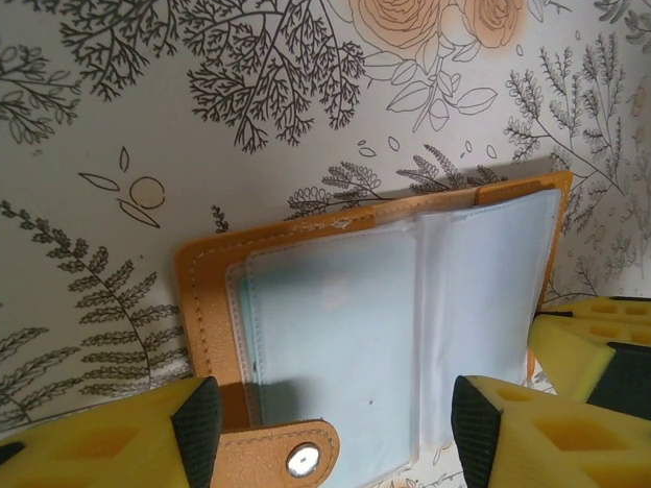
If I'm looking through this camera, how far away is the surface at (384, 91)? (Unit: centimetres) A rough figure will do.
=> It's roughly 12 cm from the lens.
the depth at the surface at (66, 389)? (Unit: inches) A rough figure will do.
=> Maybe 4 in.
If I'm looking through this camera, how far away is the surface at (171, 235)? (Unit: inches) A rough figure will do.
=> Roughly 4 in from the viewpoint.
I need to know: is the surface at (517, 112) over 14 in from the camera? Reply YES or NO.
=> NO.
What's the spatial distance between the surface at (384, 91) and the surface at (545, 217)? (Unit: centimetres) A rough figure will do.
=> It's about 9 cm.
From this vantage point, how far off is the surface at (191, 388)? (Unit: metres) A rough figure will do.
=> The depth is 0.08 m.
